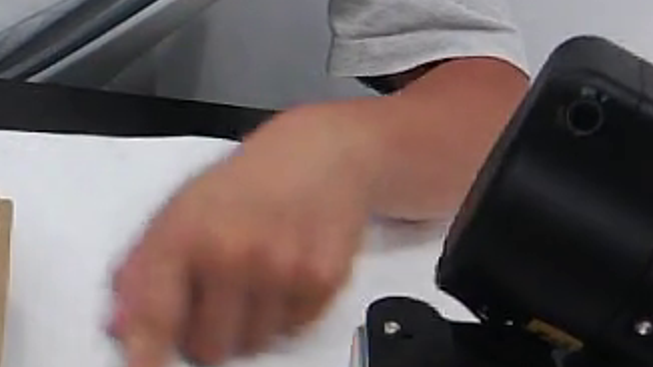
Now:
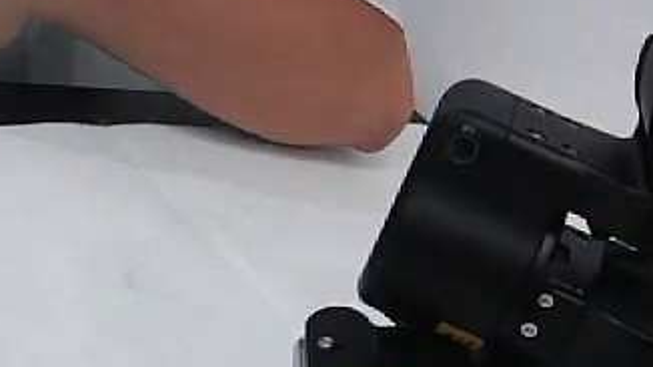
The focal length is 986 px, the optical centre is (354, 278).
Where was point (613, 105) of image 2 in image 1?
out of view
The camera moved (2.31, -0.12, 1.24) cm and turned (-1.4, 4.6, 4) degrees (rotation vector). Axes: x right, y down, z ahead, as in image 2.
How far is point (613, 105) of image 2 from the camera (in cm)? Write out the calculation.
Match in image 1: out of view, so can't triangulate
Depth by eye ≈ 75.8 cm
